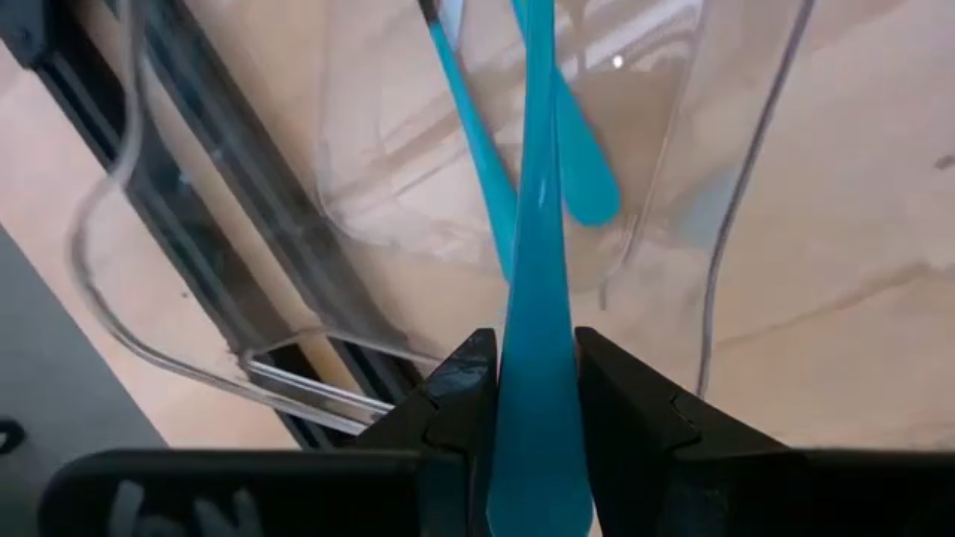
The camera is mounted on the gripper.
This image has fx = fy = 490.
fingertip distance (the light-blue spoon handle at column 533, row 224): 0.03 m.
